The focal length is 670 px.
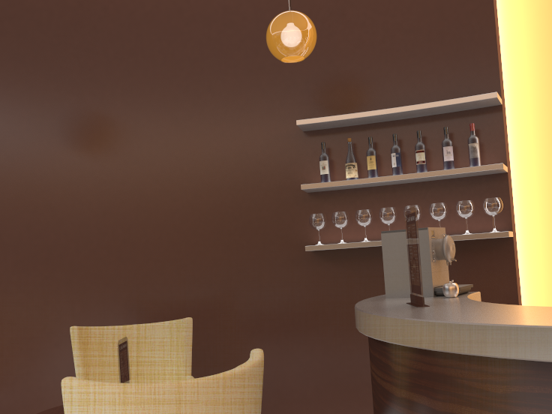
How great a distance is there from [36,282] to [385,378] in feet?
10.2

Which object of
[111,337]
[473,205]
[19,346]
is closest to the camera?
[111,337]

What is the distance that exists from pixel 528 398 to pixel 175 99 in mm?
3633

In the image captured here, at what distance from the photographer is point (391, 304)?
9.76ft

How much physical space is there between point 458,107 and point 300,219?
1.32 meters

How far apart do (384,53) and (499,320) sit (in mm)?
3023

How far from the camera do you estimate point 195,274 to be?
486 cm

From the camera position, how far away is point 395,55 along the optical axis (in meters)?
4.70

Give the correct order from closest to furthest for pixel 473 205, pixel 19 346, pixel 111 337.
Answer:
pixel 111 337, pixel 473 205, pixel 19 346

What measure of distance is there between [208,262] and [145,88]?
1382mm

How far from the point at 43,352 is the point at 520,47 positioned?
4219 millimetres

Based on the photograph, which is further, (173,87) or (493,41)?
(173,87)

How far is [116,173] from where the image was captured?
4931 millimetres

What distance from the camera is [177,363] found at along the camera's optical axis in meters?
3.99

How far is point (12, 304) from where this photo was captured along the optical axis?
480 cm

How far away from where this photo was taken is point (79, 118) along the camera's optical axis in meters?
4.95

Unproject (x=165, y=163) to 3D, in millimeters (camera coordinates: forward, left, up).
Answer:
(4937, 823, 326)

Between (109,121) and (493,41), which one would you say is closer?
(493,41)

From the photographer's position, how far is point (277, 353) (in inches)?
188

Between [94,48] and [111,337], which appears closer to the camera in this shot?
[111,337]

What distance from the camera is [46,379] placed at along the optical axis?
4.77m

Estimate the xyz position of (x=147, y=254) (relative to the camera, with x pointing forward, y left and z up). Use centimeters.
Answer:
(489, 95, -35)

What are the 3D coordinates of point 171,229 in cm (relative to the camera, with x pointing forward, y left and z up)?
(490, 77, -17)
